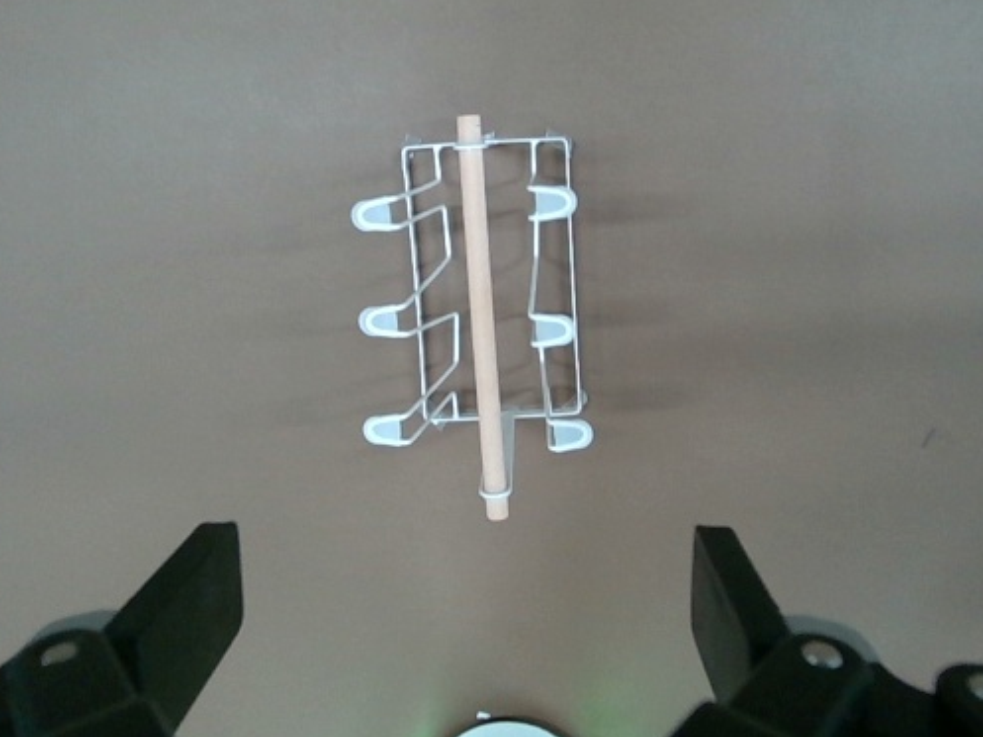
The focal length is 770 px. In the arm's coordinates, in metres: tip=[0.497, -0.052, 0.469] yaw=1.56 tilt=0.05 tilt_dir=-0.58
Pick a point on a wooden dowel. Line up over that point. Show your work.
Wooden dowel: pixel (471, 125)
Where the gripper would land: (518, 283)
Gap right in the image ≈ -0.020 m
Gap up in the image ≈ 0.116 m
Image right, in the arm's axes = (cos(yaw), sin(yaw)) = (cos(1.56), sin(1.56)) = (0.011, 1.000)
Image up, in the arm's axes = (-sin(yaw), cos(yaw)) = (-1.000, 0.011)
Move = gap right · image right + gap up · image up = -0.020 · (0.011, 1.000) + 0.116 · (-1.000, 0.011) = (-0.116, -0.019) m
Target = tip + move = (0.497, -0.052) + (-0.116, -0.019) = (0.381, -0.071) m
Distance to move = √((-0.116)² + (-0.019)²) = 0.118 m
Lined up to begin with (within 0.02 m)? 0.118 ≥ 0.02, so no
